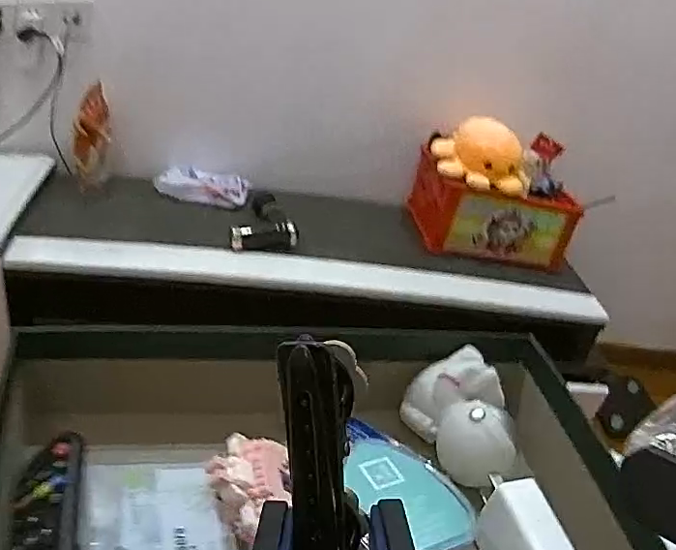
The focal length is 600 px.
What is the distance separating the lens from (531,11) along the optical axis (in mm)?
1166

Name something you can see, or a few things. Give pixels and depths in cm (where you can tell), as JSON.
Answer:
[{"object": "open box", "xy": [620, 504]}, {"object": "remote control", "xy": [34, 542], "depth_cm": 19.2}]

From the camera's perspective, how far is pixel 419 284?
1.087m

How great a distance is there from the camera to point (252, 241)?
1053mm

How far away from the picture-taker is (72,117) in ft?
3.760

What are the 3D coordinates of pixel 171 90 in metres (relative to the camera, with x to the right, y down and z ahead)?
(-0.338, -0.389, 1.163)

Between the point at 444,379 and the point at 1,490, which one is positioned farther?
the point at 444,379

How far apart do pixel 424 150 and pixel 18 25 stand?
90.1 centimetres

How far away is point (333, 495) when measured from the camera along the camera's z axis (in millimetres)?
100

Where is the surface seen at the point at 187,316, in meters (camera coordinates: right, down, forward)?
(-0.262, 0.068, 1.011)

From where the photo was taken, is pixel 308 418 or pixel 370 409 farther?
pixel 370 409

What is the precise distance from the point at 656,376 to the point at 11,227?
6.108ft

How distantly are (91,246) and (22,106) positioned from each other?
414 millimetres

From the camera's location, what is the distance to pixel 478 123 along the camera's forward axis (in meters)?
1.141

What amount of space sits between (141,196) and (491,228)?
709 millimetres

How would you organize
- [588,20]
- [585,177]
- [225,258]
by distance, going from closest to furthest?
[225,258] → [588,20] → [585,177]

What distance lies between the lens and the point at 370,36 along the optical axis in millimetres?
1165

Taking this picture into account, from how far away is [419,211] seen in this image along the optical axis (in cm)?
128.9
